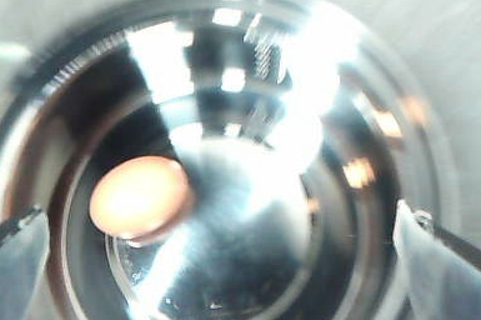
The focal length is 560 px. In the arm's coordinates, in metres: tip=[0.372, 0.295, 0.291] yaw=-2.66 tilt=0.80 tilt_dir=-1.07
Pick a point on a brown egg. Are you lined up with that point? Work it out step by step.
Brown egg: pixel (143, 195)
Going straight down, the gripper lands at: (234, 313)
Gap right in the image ≈ -0.051 m
Gap up in the image ≈ 0.057 m
Image right, in the arm's axes = (cos(yaw), sin(yaw)) = (cos(-2.66), sin(-2.66)) = (-0.886, -0.463)
Image up, in the arm's axes = (-sin(yaw), cos(yaw)) = (0.463, -0.886)
Move = gap right * image right + gap up * image up = -0.051 * (-0.886, -0.463) + 0.057 * (0.463, -0.886) = (0.072, -0.027) m
Goal = tip + move = (0.372, 0.295) + (0.072, -0.027) = (0.444, 0.268) m
Distance to move = sqrt(0.072^2 + (-0.027)^2) = 0.077 m
Lined up (within 0.02 m)? 0.077 >= 0.02, so no
